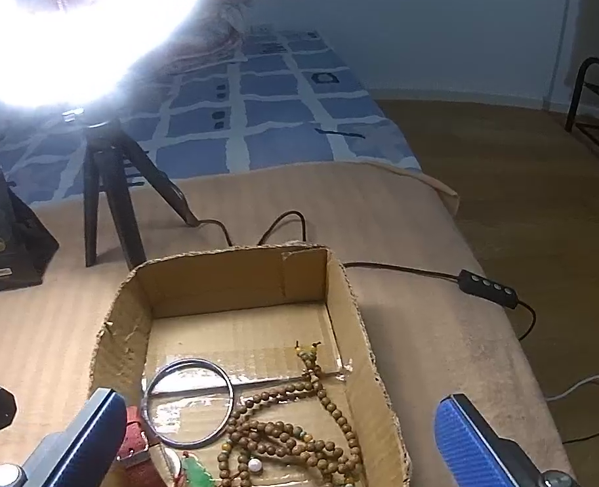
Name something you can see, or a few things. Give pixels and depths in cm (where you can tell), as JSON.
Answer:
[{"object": "cardboard box", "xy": [356, 321], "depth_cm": 26.2}, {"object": "red watch strap", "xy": [136, 453], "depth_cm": 19.2}, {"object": "brown wooden bead string", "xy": [294, 453]}, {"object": "silver bangle", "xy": [190, 402]}, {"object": "loose pearl", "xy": [254, 466], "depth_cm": 23.4}]

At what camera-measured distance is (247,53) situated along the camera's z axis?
1087 mm

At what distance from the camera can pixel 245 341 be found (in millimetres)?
317

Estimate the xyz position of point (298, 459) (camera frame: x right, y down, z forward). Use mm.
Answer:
(1, 143, 241)

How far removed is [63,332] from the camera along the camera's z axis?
1.091ft

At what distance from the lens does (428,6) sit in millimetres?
1364

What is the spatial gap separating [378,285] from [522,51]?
5.649ft

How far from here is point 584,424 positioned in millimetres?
543

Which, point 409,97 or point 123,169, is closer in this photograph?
point 123,169

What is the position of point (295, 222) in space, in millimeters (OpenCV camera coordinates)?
(-4, -22, 439)

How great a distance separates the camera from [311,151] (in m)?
0.589

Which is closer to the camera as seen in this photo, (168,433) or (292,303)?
(168,433)

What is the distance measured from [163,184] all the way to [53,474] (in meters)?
0.355

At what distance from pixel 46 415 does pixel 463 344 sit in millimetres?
358

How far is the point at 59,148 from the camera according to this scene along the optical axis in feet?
2.222

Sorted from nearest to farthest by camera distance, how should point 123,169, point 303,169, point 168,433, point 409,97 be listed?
point 168,433
point 123,169
point 303,169
point 409,97

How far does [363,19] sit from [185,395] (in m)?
1.533

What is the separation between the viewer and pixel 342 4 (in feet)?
4.429
